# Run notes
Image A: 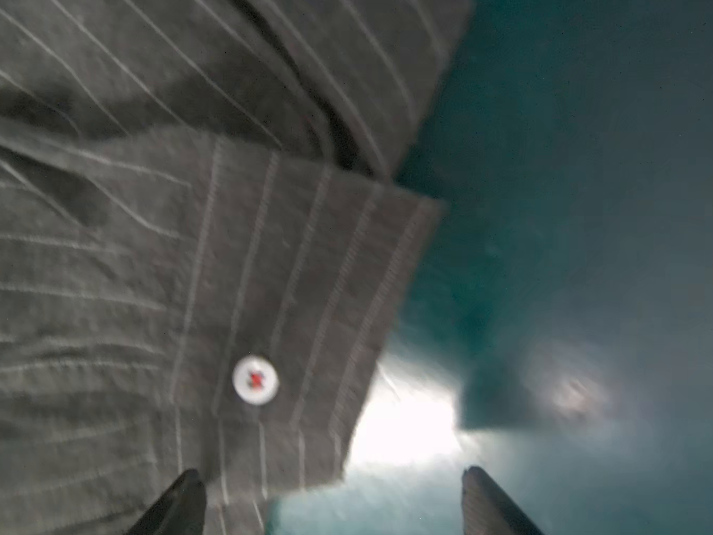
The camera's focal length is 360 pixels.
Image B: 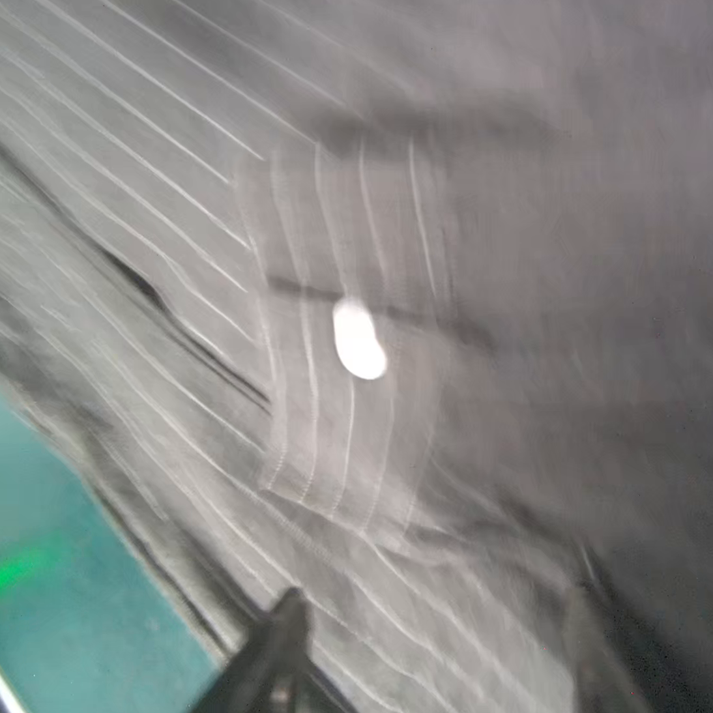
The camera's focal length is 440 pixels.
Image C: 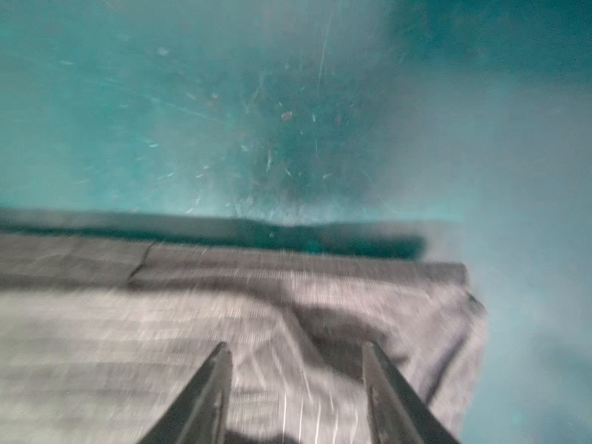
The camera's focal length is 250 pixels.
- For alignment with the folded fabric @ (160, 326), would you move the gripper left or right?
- left
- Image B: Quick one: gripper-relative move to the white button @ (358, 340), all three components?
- left: 0.7 inches / up: 1.5 inches / forward: 2.1 inches
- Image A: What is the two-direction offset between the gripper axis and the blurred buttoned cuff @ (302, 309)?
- left: 0.1 inches / up: 1.6 inches
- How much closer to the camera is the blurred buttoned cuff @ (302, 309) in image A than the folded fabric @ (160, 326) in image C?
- 1.4 inches
